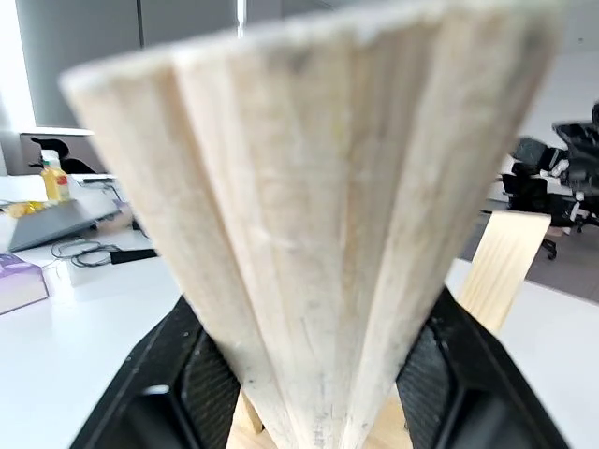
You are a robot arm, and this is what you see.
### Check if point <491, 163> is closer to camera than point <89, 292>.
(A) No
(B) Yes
B

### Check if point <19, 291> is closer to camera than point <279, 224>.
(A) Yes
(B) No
B

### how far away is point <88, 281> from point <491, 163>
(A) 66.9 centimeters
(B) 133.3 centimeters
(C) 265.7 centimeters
A

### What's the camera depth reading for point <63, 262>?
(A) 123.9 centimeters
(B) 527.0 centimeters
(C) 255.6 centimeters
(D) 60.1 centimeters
D

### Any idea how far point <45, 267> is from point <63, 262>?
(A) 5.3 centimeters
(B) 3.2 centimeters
B

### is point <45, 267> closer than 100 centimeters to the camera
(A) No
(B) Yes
B

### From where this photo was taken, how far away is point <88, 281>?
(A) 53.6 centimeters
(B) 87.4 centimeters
A

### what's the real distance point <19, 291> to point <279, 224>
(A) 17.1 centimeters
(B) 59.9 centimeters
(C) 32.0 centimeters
B

